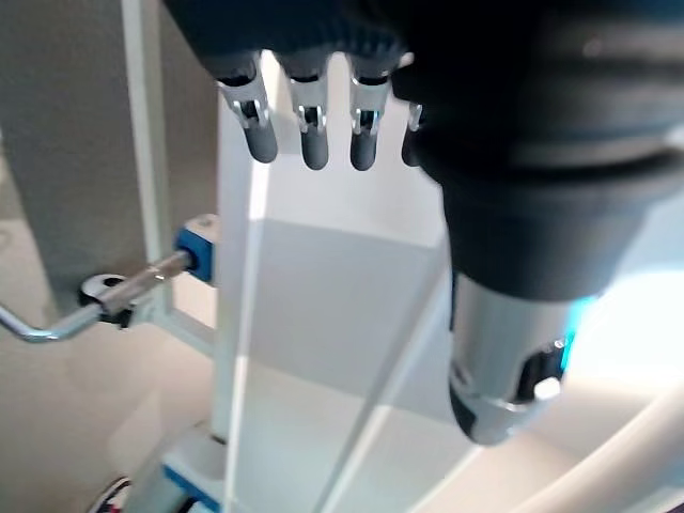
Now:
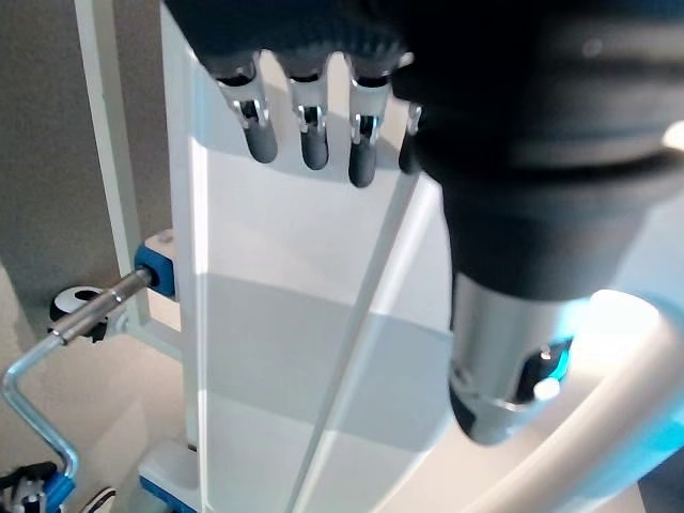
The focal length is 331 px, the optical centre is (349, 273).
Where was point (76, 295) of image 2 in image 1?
[103, 282]
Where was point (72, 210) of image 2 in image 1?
[104, 197]
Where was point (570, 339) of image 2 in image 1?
on the gripper
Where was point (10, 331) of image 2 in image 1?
[38, 315]
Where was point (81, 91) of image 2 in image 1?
[119, 78]
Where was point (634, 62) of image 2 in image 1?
on the gripper
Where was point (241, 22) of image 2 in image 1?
on the gripper
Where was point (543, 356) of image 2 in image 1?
on the gripper
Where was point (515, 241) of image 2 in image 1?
on the gripper
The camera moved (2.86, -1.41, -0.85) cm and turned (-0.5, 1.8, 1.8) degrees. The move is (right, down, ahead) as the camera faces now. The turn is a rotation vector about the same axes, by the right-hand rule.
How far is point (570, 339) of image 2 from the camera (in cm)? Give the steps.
Same point in image 1: it moves with the camera, so can't triangulate
Depth by eye ≈ 6.8 cm
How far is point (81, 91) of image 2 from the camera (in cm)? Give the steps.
Same point in image 1: (119, 78)
Lens distortion: small
With the camera's turn undone = (119, 78) rotated by (0.5, -1.8, -1.8) degrees = (96, 77)
Disparity in x = 96 − 81 = 15 px
Pixels from centre = 96 − 349 = -253 px
Depth = (focal length × move right − pixels from centre × move ahead) / disparity = (331 × 2.86 − (-253) × (-0.85)) / 15 = (946.66 − 215.05) / 15 = 731.61 / 15 = 48.8 cm
